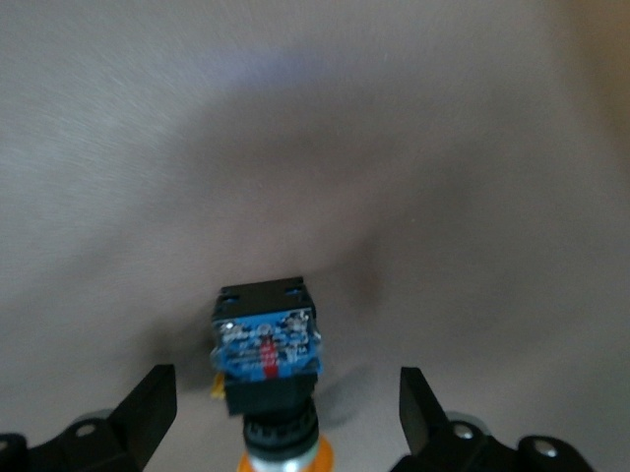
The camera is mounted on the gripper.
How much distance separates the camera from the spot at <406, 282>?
Its depth is about 15.9 cm.
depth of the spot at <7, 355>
Depth: 14.3 cm.
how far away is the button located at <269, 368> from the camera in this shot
It's about 12.8 cm away.
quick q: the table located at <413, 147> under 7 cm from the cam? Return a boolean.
false
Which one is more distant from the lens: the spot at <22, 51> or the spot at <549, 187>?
The spot at <549, 187>, I'd say.
